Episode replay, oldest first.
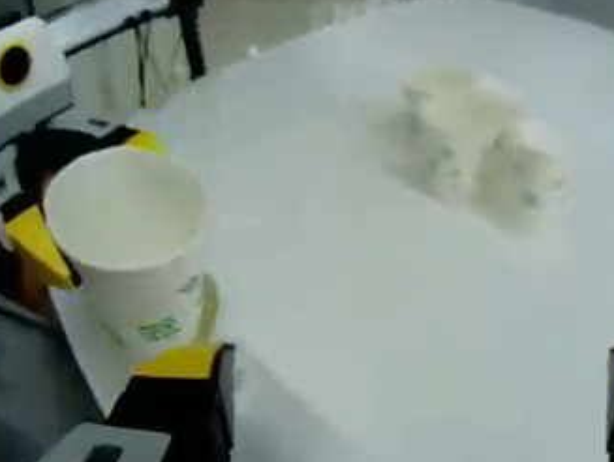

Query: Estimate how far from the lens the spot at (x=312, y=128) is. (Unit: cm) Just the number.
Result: 47.4
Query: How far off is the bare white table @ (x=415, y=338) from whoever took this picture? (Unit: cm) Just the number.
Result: 26.2
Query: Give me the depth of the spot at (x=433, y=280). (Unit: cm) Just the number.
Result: 29.4
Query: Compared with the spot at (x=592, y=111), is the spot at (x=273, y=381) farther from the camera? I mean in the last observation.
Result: No.
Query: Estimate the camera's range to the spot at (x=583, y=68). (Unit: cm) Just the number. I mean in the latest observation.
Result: 53.6
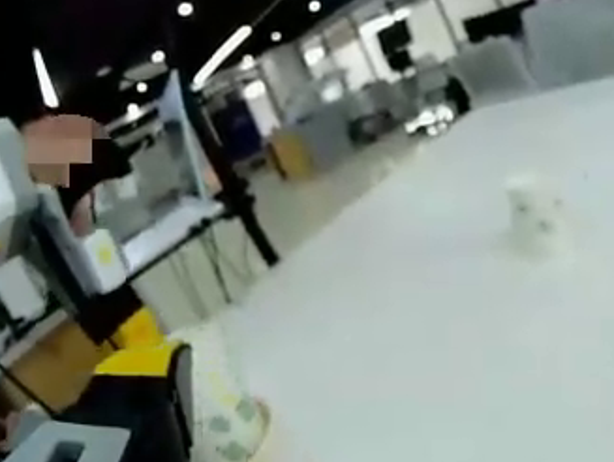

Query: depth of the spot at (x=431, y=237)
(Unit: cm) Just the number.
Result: 54.4
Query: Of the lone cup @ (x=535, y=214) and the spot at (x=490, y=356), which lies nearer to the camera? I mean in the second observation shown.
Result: spot at (x=490, y=356)
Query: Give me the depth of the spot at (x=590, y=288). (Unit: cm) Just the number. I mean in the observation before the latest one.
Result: 25.5
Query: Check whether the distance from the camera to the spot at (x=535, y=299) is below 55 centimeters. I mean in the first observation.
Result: Yes.
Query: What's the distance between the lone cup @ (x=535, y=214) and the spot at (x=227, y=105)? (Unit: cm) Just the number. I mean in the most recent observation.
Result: 553.2
